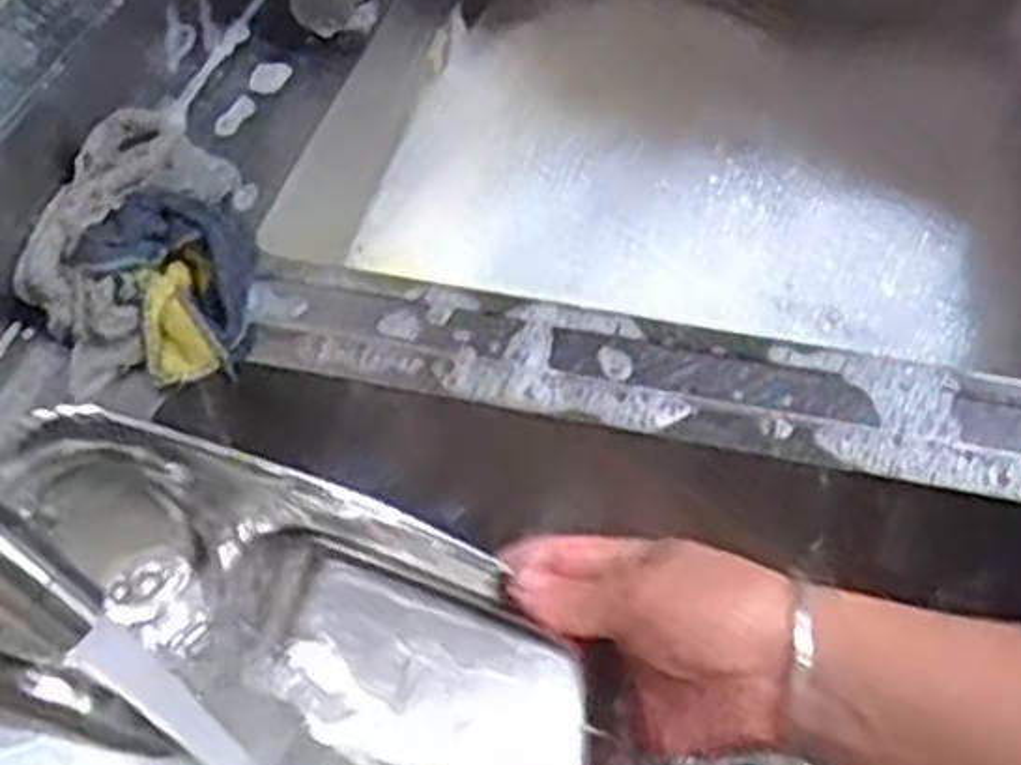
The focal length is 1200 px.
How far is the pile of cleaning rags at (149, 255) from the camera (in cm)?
65.6
